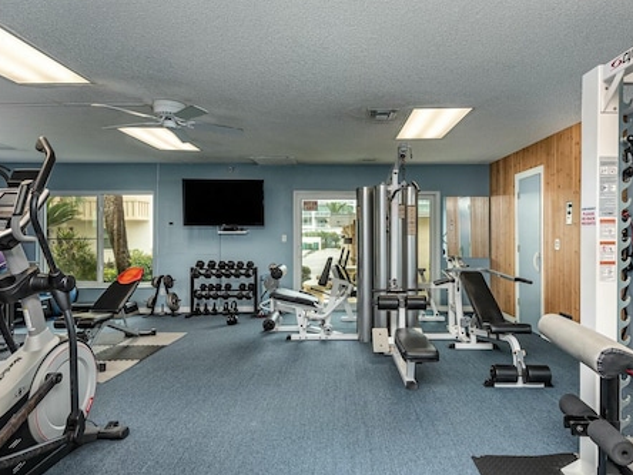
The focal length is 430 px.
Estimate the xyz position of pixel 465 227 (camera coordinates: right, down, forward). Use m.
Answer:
(2.48, -0.17, 6.93)

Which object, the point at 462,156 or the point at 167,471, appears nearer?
the point at 167,471

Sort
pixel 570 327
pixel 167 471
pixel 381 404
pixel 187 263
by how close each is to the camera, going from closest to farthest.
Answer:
1. pixel 570 327
2. pixel 167 471
3. pixel 381 404
4. pixel 187 263

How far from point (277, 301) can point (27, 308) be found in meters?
3.34

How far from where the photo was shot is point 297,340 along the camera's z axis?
513cm

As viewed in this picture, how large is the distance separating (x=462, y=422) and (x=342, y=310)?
4351 millimetres

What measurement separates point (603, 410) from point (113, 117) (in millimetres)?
4585

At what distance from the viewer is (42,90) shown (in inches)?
142

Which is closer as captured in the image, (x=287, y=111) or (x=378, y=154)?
(x=287, y=111)

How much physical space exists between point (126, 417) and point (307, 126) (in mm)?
3145

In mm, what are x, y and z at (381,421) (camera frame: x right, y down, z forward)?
(442, 1235, 2846)

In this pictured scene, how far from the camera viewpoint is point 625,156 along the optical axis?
2050 millimetres

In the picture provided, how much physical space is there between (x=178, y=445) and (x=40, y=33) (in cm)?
254

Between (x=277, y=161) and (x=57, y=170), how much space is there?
361cm

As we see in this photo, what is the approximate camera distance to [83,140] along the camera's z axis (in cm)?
543

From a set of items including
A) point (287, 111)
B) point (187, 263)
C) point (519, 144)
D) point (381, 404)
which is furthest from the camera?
point (187, 263)

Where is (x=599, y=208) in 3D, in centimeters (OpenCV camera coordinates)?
(138, -14, 199)

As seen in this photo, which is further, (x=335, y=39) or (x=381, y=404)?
(x=381, y=404)

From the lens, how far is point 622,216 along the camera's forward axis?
201 cm

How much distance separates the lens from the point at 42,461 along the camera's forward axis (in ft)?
7.76

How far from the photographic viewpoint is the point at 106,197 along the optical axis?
7.22 m

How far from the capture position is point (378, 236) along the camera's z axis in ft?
16.3

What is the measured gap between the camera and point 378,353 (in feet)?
14.7
